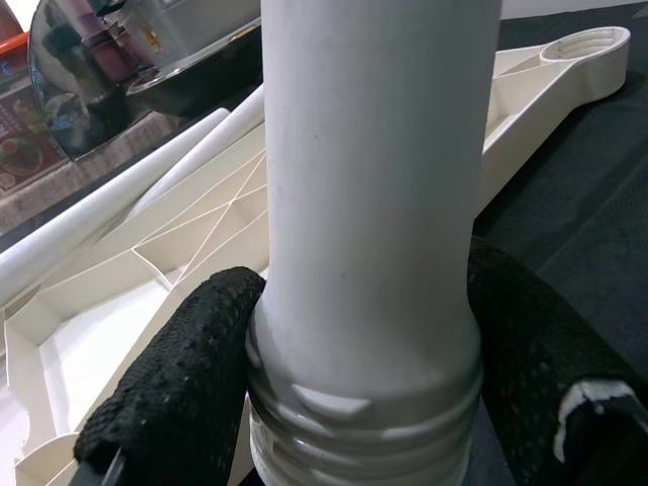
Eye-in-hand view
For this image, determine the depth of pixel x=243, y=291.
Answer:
8.2 centimeters, roughly.
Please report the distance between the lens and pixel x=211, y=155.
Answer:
Estimated at 39.4 centimeters.
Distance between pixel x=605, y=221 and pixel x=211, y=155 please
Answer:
roughly 32.4 centimeters
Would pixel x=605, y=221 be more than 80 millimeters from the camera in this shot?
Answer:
Yes.
